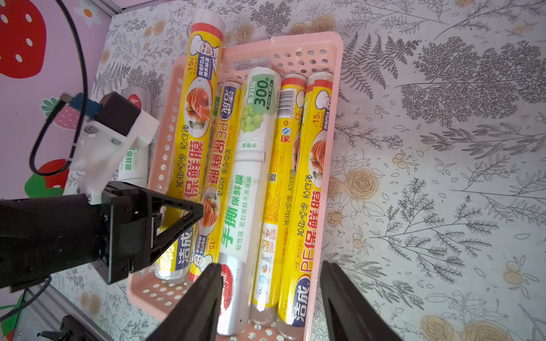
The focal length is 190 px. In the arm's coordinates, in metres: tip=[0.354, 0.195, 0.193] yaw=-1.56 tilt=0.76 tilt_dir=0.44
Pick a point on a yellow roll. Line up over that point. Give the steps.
Yellow roll: at (201, 88)
Spot straight below the gripper: (315, 240)
Error right in the image ≈ -0.127 m
Error up in the image ≈ 0.175 m
Image right, in the arm's axes = (cos(yaw), sin(yaw)) = (cos(-1.56), sin(-1.56)) = (0.011, -1.000)
Image up, in the arm's axes = (-sin(yaw), cos(yaw)) = (1.000, 0.011)
Move = error right × image right + error up × image up = -0.127 × (0.011, -1.000) + 0.175 × (1.000, 0.011) = (0.174, 0.129) m
Target = tip + move = (0.354, 0.195) + (0.174, 0.129) = (0.528, 0.324) m
Length of the move = √(0.174² + 0.129²) = 0.217 m
Lined up to begin with (within 0.02 m)? 0.217 ≥ 0.02, so no
